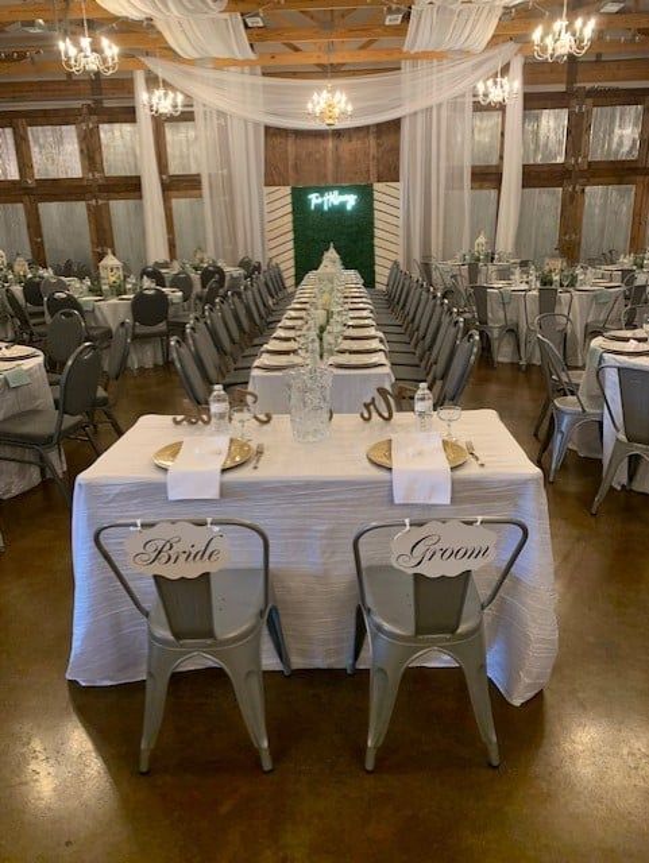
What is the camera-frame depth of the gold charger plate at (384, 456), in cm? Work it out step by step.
Opposite edges: (366, 454), (469, 454)
Physical size across the line of sight ≈ 33.4 cm
Apparent size = 469 - 366 = 103 px
Focal length ≈ 670 px
Distance = focal length * physical size / apparent size = 670 * 33.4 / 103 = 217.3 cm
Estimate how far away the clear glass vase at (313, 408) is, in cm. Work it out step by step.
Opposite edges: (310, 365), (311, 442)
Physical size across the line of sight ≈ 27.1 cm
Apparent size = sqrt((311 - 310)^2 + (442 - 365)^2) = 77 px
Distance = focal length * physical size / apparent size = 670 * 27.1 / 77 = 235.8 cm
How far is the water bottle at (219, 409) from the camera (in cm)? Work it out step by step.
Opposite edges: (218, 384), (220, 434)
Physical size across the line of sight ≈ 18.1 cm
Apparent size = sqrt((220 - 218)^2 + (434 - 384)^2) = 50 px
Distance = focal length * physical size / apparent size = 670 * 18.1 / 50 = 242.5 cm
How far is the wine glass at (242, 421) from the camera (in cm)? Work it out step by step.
Opposite edges: (242, 404), (240, 439)
Physical size across the line of sight ≈ 12.9 cm
Apparent size = sqrt((242 - 240)^2 + (439 - 404)^2) = 35 px
Distance = focal length * physical size / apparent size = 670 * 12.9 / 35 = 246.9 cm
